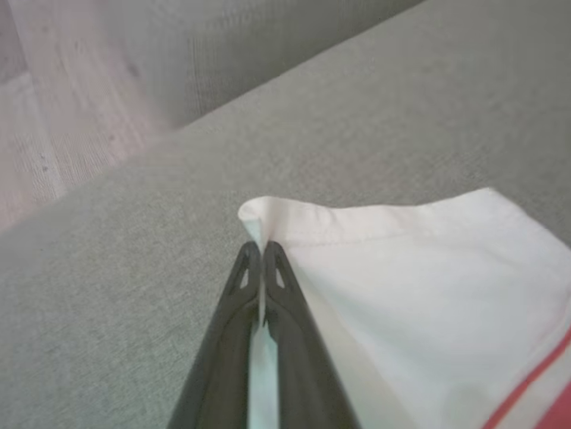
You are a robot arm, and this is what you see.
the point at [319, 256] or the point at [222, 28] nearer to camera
the point at [319, 256]
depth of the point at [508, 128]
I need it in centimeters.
approx. 16.1 cm
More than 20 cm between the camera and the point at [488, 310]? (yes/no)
no
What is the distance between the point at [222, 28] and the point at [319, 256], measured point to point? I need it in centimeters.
approx. 24.9 cm
